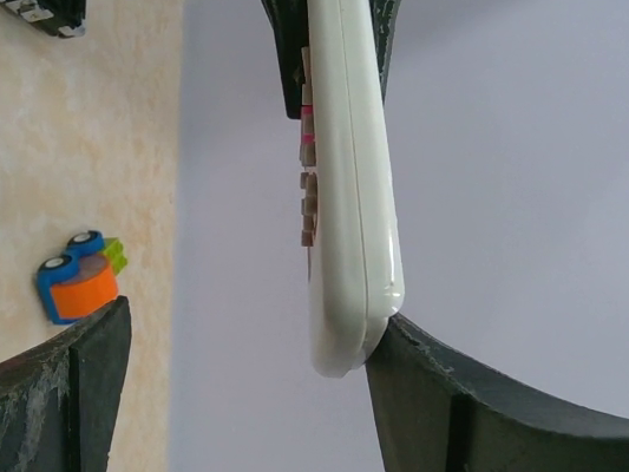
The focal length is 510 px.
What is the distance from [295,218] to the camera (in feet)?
2.343

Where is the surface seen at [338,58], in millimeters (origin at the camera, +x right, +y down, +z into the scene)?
(5, -44, 127)

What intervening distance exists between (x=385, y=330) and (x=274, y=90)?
675 mm

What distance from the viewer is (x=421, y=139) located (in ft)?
2.305

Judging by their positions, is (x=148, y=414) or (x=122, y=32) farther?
(x=148, y=414)

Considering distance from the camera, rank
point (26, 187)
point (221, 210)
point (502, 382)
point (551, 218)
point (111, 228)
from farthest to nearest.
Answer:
1. point (221, 210)
2. point (551, 218)
3. point (111, 228)
4. point (26, 187)
5. point (502, 382)

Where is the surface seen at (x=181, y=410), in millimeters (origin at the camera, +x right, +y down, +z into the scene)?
(-187, 244, 695)

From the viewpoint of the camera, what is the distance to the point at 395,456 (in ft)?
0.378

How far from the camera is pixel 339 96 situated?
4.79 inches

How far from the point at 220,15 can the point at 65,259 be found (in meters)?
0.502

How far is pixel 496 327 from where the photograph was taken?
65.5 cm

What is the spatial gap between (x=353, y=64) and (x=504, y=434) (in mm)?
91

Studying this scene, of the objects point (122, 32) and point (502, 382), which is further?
point (122, 32)

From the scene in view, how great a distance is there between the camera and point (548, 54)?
0.694 meters

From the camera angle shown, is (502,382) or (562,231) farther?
(562,231)

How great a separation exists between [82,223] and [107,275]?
0.279ft

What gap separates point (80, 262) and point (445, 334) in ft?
1.462

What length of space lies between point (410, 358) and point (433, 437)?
17mm

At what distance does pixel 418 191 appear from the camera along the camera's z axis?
0.693 m

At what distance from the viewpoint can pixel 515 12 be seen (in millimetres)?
709

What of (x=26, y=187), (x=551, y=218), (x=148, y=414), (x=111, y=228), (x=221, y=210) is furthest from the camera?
(x=221, y=210)

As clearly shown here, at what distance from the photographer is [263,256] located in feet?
2.337

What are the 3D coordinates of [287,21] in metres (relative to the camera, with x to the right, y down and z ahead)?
(-0.008, -0.061, 0.146)
